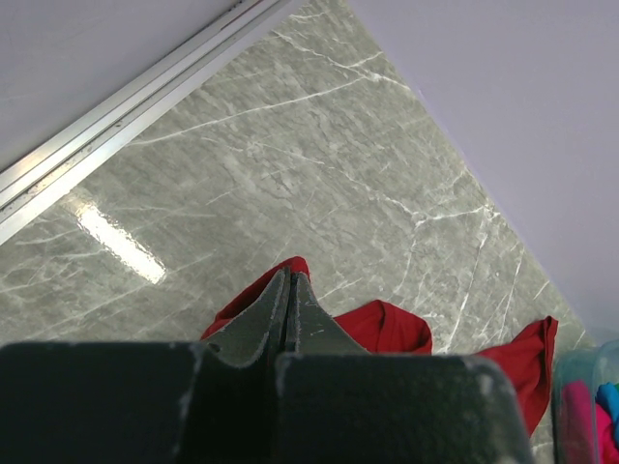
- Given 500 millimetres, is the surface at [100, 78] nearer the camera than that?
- Yes.
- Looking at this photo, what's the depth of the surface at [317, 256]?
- About 449 millimetres.
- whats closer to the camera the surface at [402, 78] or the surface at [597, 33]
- The surface at [597, 33].
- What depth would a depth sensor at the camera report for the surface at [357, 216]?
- About 487 millimetres.
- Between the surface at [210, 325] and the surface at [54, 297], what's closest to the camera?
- The surface at [54, 297].
